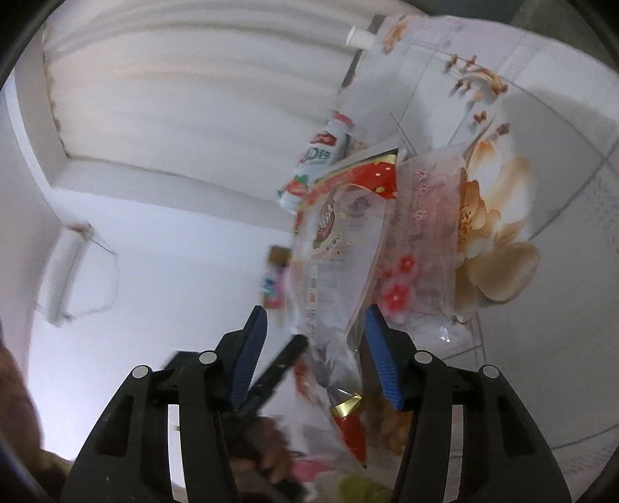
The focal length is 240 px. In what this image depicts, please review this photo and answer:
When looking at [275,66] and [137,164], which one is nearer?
[275,66]

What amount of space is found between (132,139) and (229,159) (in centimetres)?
65.5

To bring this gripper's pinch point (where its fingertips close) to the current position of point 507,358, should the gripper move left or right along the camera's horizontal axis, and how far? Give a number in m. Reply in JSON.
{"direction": "right", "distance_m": 0.084}

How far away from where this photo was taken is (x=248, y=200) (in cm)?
144.0

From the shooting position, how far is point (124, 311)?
1238 millimetres

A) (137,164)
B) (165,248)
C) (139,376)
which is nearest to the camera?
(139,376)

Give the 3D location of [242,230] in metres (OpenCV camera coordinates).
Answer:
(-0.468, -0.146, 1.461)

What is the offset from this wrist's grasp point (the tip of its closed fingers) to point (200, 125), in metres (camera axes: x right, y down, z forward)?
(-0.584, -0.683, 0.844)

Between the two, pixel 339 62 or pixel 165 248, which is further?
pixel 165 248

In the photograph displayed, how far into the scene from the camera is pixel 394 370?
0.073 m

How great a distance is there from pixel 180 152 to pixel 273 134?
22.37 inches

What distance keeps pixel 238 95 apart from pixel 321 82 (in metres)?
0.378

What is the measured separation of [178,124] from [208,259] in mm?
943

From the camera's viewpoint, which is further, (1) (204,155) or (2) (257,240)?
(2) (257,240)

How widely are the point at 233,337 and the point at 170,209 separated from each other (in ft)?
4.923

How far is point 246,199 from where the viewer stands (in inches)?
56.43

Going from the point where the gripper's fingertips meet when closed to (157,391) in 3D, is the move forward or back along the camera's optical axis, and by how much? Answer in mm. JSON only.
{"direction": "back", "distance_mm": 72}

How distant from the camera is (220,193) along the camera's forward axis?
1374mm

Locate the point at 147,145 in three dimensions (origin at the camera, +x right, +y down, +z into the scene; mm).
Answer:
(-983, -631, 1014)

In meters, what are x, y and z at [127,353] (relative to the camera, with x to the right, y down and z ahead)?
(-1.357, 0.714, 1.189)

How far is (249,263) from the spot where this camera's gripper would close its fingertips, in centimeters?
161.0

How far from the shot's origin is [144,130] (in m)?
0.931

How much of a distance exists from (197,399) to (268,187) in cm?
137.2

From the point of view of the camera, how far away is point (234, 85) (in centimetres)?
81.4

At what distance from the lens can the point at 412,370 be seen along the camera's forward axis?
0.234 feet

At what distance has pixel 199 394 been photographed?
5.5 cm

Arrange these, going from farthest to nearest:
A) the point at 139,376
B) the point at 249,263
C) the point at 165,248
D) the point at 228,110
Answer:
the point at 249,263, the point at 165,248, the point at 228,110, the point at 139,376
